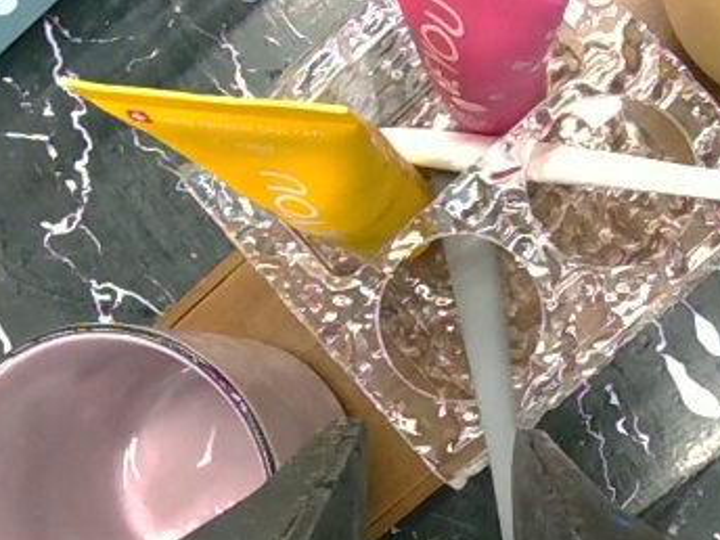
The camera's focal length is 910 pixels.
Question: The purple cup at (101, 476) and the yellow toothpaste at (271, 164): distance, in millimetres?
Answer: Looks like 160 millimetres.

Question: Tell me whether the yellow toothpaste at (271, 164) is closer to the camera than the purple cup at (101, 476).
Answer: Yes.

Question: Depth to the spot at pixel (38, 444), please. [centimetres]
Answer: That's 25.1 centimetres.

